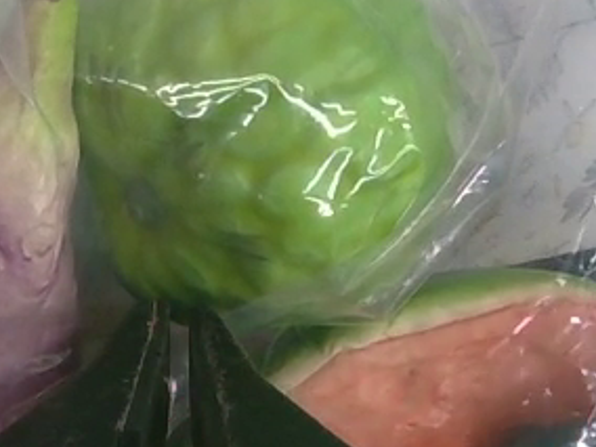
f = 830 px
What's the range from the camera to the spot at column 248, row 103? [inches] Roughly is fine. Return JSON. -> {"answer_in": 5}
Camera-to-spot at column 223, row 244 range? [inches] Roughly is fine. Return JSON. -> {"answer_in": 5}
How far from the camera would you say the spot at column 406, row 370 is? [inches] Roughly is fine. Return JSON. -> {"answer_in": 6}
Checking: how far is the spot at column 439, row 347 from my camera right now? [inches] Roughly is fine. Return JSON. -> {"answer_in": 6}
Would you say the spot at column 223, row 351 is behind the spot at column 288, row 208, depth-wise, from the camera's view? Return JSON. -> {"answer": false}
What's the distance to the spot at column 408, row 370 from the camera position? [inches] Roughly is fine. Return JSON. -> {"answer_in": 6}
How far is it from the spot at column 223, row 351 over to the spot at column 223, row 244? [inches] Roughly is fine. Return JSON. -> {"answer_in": 1}
